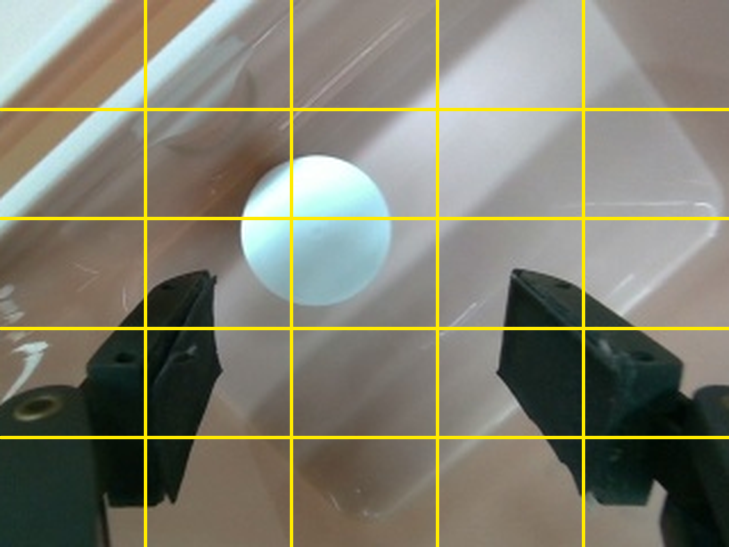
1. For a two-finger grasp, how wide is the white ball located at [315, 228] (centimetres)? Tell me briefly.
My estimate is 4.0 centimetres.
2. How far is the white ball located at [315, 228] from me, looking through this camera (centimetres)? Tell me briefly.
I'd say 13.2 centimetres.
